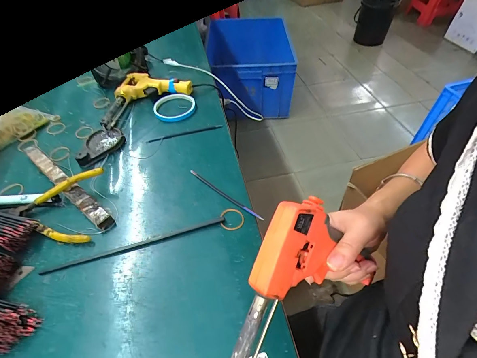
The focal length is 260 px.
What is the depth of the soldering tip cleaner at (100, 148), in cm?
46.1
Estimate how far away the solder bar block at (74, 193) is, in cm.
40.5
